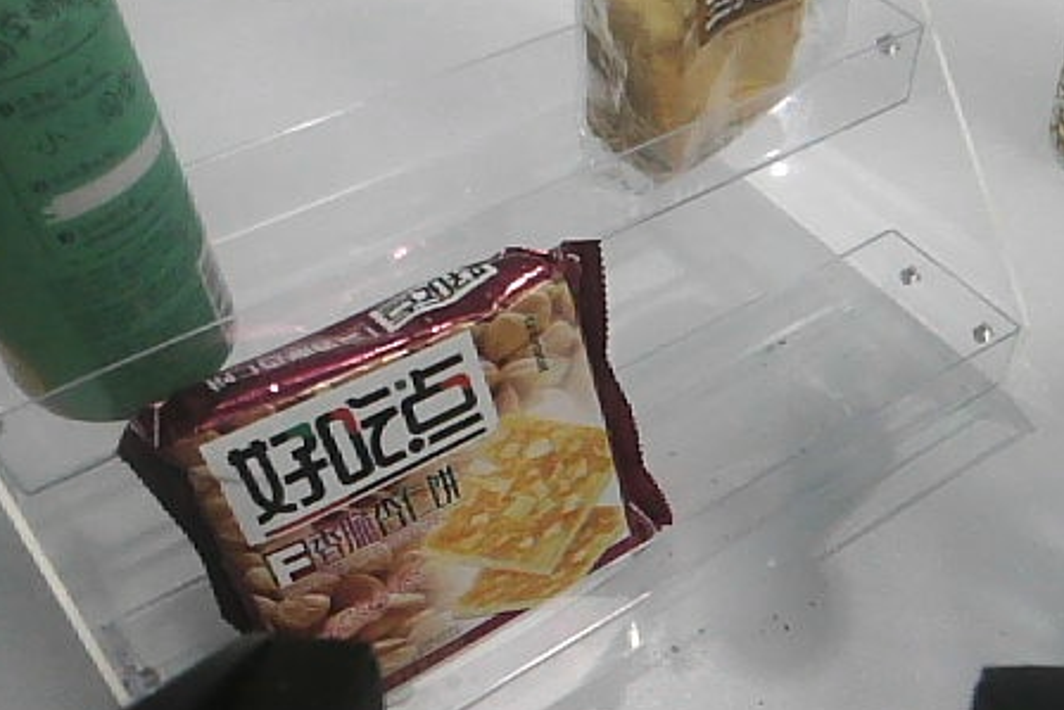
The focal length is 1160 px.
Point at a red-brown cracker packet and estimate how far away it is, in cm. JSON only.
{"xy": [407, 480], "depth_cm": 34.4}
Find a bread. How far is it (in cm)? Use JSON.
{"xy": [697, 34], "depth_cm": 37.5}
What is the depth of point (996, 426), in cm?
48.2
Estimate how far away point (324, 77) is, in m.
0.643
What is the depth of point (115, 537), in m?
0.441
